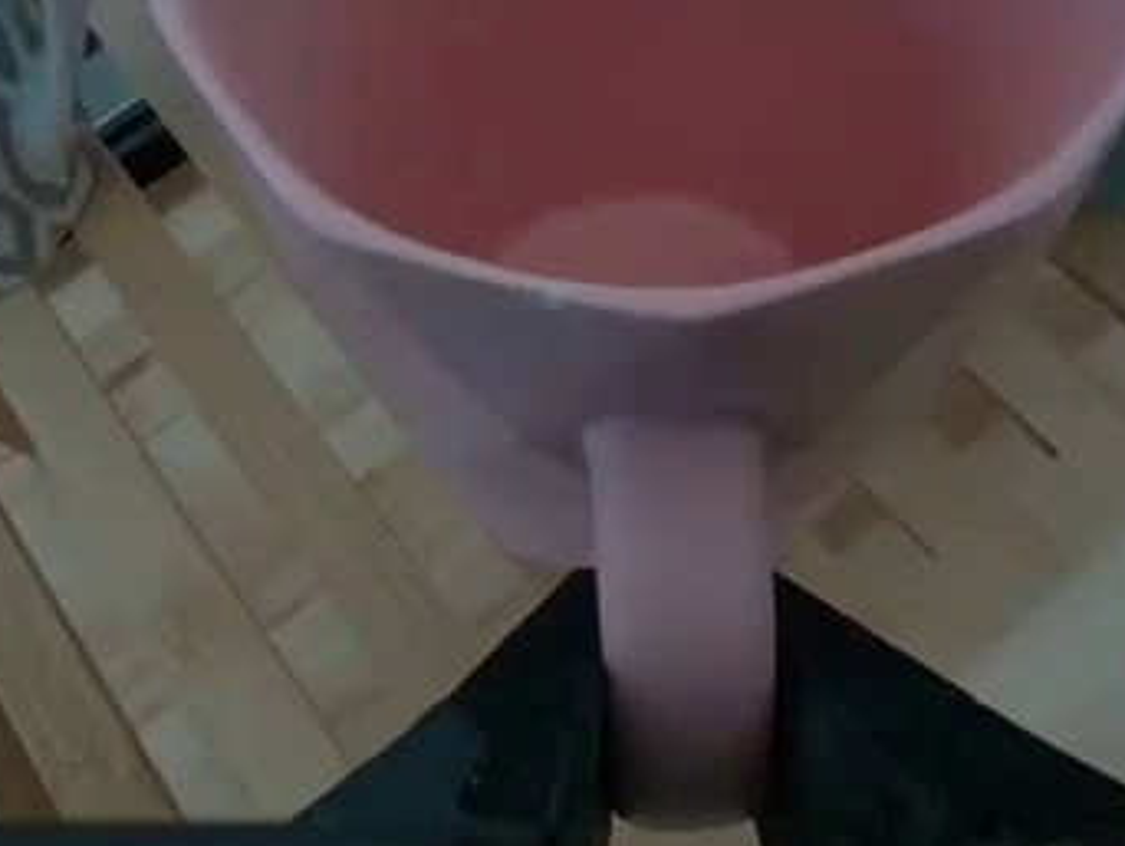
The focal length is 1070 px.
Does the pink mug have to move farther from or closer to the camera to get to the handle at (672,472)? closer
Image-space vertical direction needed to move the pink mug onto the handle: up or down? down
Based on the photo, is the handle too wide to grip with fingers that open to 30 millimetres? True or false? false
